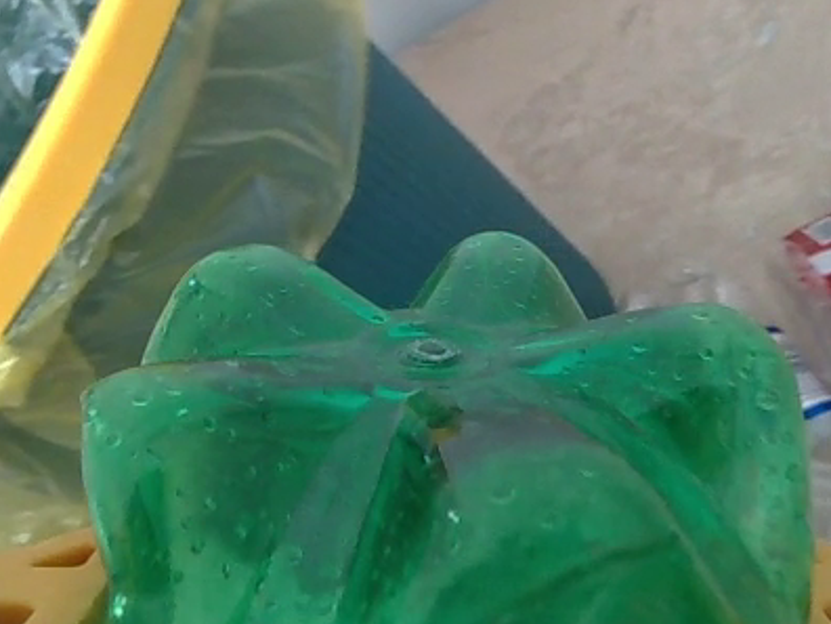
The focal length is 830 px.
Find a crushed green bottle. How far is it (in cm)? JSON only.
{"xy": [469, 528], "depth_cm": 5.9}
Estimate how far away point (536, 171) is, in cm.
51.8
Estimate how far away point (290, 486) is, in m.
0.064
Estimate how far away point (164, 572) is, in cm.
6.3
